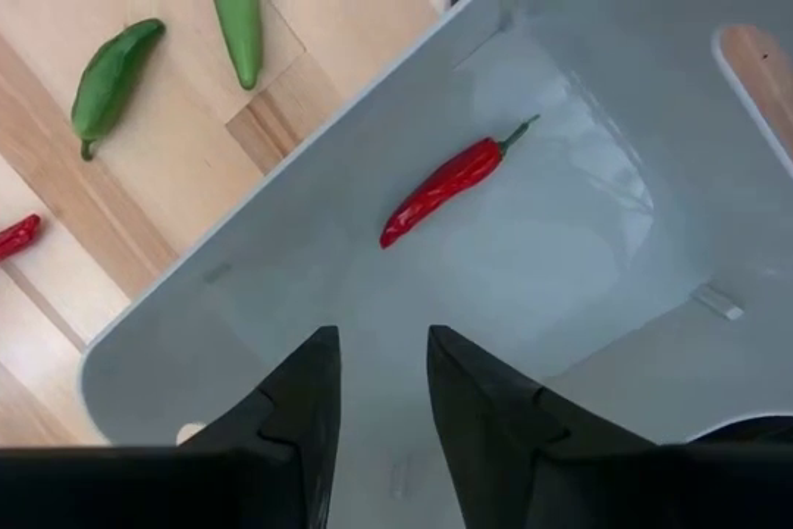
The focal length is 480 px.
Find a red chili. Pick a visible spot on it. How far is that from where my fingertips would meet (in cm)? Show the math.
Where the fingertips would meet: at (385, 350), depth ~ 10.9 cm
Red chili: at (469, 168), depth ~ 16.7 cm
Forward = object depth - fingertip depth = 16.7 - 10.9 = 5.8 cm
Right of the fingertips ~ 3.5 cm
Down from the fingertips ~ -5.4 cm
Distance = sqrt(forward**2 + right**2 + down**2) = sqrt(5.8**2 + 3.5**2 + (-5.4)**2) = 8.7 cm
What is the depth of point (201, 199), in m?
0.199
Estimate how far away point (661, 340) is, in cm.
17.3
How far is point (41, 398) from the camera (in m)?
0.249
